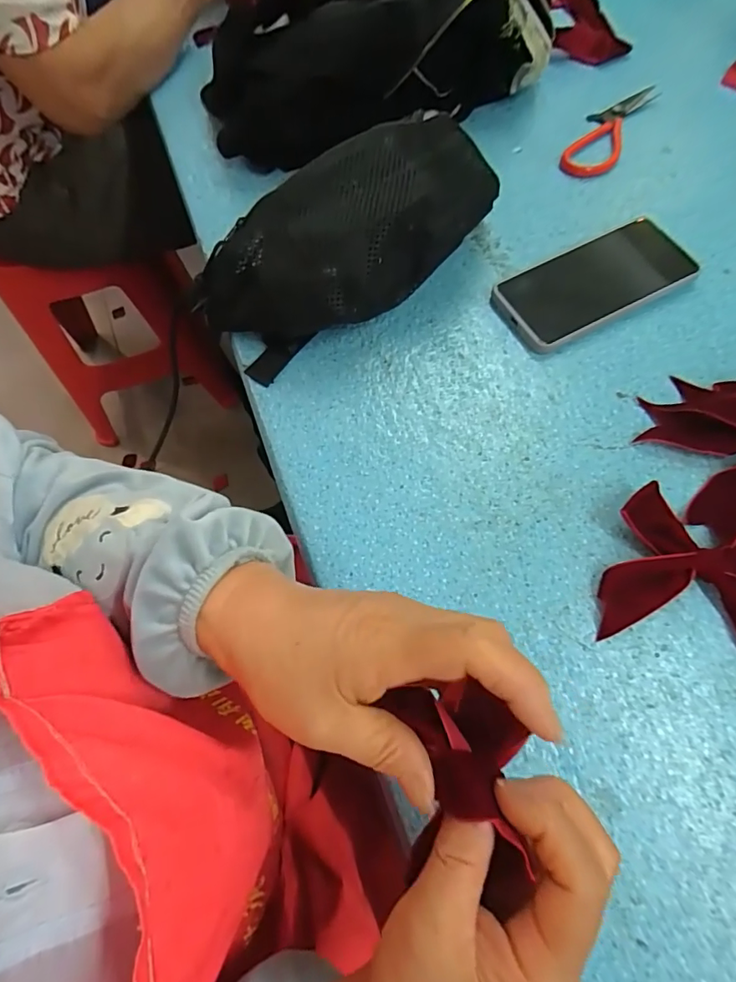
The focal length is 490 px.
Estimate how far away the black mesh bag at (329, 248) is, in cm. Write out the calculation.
Edge pixels: (213, 330), (478, 148)
True size parallel to the image plane: about 25.9 cm
Apparent size = sqrt((478 - 213)^2 + (330 - 148)^2) = 321 px
Depth = focal length * true size / apparent size = 490 * 25.9 / 321 = 39.5 cm
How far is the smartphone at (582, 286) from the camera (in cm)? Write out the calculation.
Edge pixels: (509, 326), (680, 247)
True size parallel to the image plane: about 15.9 cm
Apparent size = sqrt((680 - 509)^2 + (326 - 247)^2) = 188 px
Depth = focal length * true size / apparent size = 490 * 15.9 / 188 = 41.4 cm
